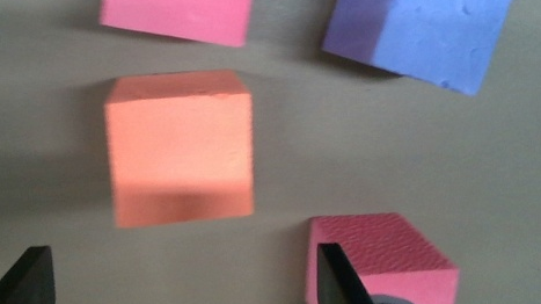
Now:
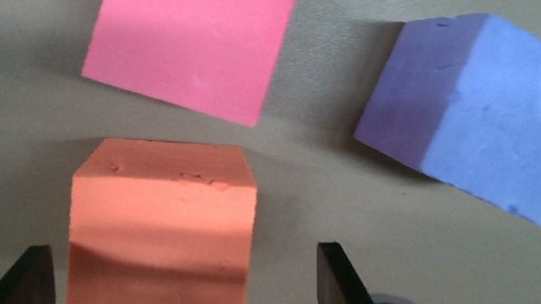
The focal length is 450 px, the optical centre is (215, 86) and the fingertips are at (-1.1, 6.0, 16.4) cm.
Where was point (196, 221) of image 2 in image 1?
[206, 124]
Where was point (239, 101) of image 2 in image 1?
[227, 29]
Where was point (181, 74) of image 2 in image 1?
[179, 13]
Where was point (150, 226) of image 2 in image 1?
[172, 133]
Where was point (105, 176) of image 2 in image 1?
[132, 101]
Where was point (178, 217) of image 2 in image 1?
[192, 123]
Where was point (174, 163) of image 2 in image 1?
[181, 86]
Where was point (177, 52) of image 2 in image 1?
out of view
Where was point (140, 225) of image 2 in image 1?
[165, 133]
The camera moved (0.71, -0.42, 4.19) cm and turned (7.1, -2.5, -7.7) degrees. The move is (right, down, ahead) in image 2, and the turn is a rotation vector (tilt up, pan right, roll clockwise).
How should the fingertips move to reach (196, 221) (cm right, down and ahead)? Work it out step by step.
In image 1: (206, 124)
Lens distortion: small
Without the rotation = (206, 124) rotated by (-7.1, 2.5, 7.7) degrees = (217, 181)
Shift in y = 181 − 221 = -40 px
Pixels from centre = 181 − 86 = 95 px
Depth = (focal length × move down − pixels from centre × move ahead) ÷ shift = (450 × (-0.42) − 95 × 4.19) ÷ (-40) = (-189 − 398.05) ÷ (-40) = -587.05 ÷ (-40) = 14.7 cm
Right of the camera = (x − centre x) × depth ÷ focal length = (196 − 215) × 14.7 ÷ 450 = -0.6 cm
Down from the camera = (y − centre y) × depth ÷ focal length = (221 − 86) × 14.7 ÷ 450 = 4.4 cm
Offset = (right, down, depth) − fingertips = (-0.6, 4.4, 14.7) − (-1.1, 6.0, 16.4) = (0.5, -1.6, -1.7) cm
Between the fingers? maybe
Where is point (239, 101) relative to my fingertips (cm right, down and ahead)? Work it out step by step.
In image 1: (227, 29)
Lens distortion: small
Without the rotation = (227, 29) rotated by (-7.1, 2.5, 7.7) degrees = (250, 88)
Shift in y = 88 − 101 = -13 px
Pixels from centre = 88 − 86 = 2 px
Depth = (focal length × move down − pixels from centre × move ahead) ÷ shift = (450 × (-0.42) − 2 × 4.19) ÷ (-13) = (-189 − 8.38) ÷ (-13) = -197.38 ÷ (-13) = 15.2 cm
Right of the camera = (x − centre x) × depth ÷ focal length = (239 − 215) × 15.2 ÷ 450 = 0.8 cm
Down from the camera = (y − centre y) × depth ÷ focal length = (101 − 86) × 15.2 ÷ 450 = 0.5 cm
Offset = (right, down, depth) − fingertips = (0.8, 0.5, 15.2) − (-1.1, 6.0, 16.4) = (1.9, -5.5, -1.2) cm
Between the fingers? no
